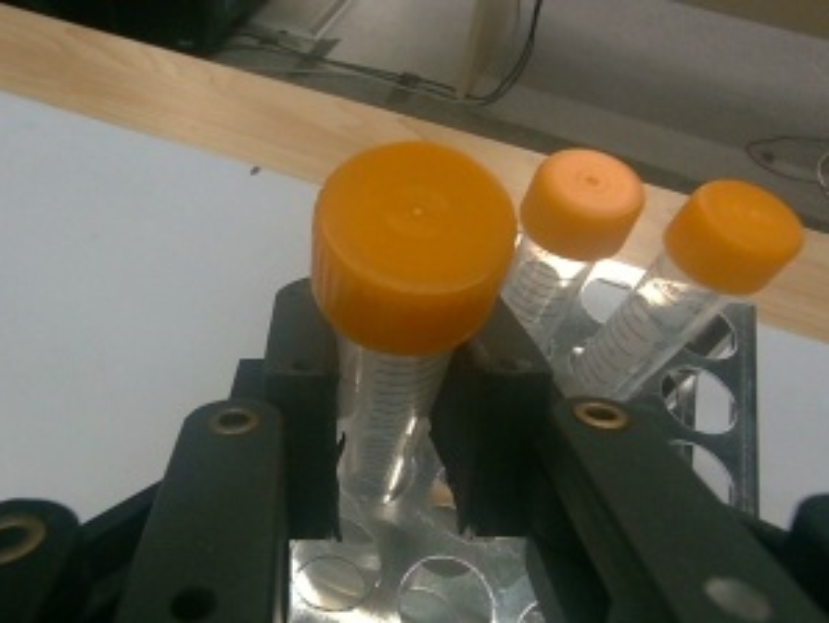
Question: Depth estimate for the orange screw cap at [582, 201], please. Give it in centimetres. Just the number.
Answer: 11.1

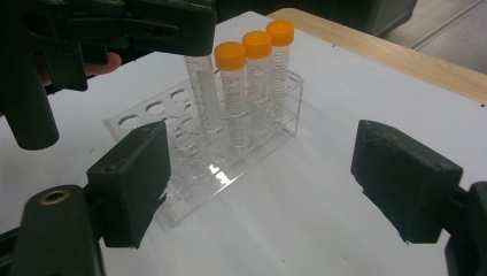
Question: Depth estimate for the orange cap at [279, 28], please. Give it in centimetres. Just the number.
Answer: 17.9

